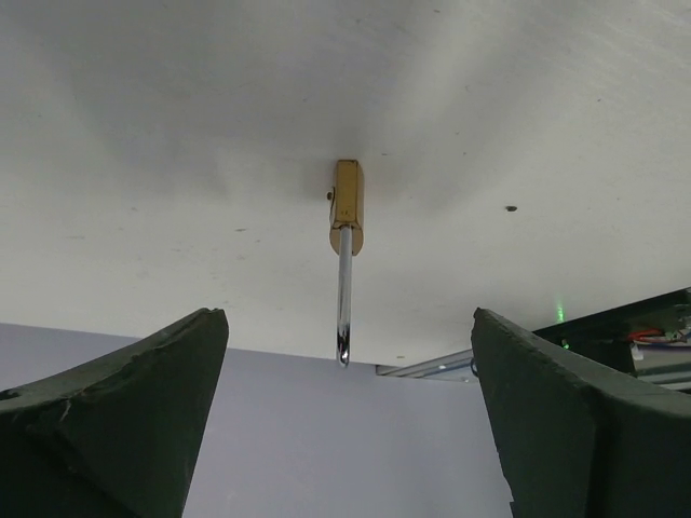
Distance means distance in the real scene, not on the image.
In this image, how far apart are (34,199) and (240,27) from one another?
140 millimetres

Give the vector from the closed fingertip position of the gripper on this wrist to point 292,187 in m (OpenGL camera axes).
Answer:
(-0.022, 0.049, -0.024)

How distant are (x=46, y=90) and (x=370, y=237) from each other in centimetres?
14.1

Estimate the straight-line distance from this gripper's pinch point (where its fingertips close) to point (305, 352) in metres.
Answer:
0.354

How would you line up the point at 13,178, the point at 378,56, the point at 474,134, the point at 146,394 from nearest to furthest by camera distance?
the point at 146,394
the point at 378,56
the point at 474,134
the point at 13,178

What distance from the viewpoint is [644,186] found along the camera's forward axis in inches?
6.54

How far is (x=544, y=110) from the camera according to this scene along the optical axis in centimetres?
13.0

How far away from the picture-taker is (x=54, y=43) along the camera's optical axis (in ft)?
0.366

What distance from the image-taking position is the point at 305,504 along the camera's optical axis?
520mm

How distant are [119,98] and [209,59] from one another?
3.6 centimetres

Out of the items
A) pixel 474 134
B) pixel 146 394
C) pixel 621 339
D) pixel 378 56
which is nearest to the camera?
pixel 146 394

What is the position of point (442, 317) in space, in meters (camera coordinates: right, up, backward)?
(0.078, -0.044, -0.344)

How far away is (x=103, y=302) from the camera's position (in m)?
0.329

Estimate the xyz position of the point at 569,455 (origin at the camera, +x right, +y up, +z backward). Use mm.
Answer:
(43, -37, -81)

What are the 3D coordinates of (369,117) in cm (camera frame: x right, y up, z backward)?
(0.8, 4.7, -13.5)

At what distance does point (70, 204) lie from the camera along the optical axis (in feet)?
0.623

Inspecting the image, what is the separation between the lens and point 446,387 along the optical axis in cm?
66.6

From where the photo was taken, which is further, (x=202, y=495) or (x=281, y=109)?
(x=202, y=495)

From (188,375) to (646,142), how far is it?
16.4cm

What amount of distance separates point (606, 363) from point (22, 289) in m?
0.455

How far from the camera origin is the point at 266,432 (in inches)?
20.91

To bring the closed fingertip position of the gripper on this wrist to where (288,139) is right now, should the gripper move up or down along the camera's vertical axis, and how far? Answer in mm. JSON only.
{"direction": "up", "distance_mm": 61}

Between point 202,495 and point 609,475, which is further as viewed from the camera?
point 202,495

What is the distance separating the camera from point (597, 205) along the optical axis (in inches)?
7.11

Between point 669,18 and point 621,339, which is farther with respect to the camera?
point 621,339

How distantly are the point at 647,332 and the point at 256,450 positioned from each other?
0.438 metres

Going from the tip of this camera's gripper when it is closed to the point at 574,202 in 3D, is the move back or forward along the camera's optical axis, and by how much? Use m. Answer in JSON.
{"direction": "forward", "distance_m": 0.029}
